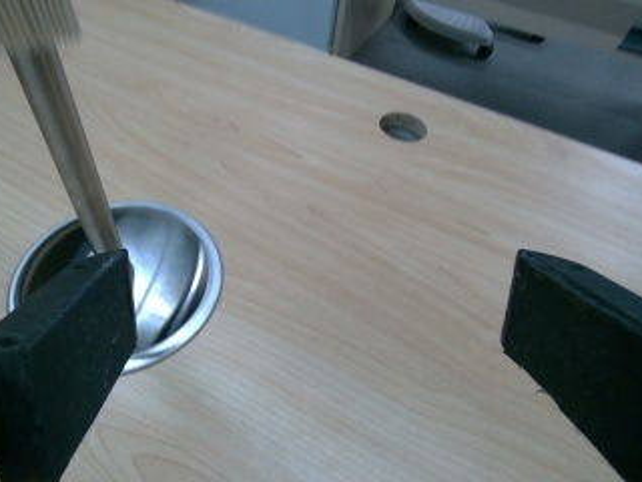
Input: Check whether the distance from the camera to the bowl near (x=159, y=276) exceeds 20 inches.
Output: No
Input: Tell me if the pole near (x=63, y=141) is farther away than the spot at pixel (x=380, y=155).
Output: No
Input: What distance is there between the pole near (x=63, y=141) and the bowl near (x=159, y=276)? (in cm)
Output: 12.6 centimetres
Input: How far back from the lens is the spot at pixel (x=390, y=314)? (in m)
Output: 0.312 metres
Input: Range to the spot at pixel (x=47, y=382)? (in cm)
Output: 6.1 centimetres
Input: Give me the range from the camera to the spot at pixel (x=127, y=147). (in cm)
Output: 38.8 centimetres
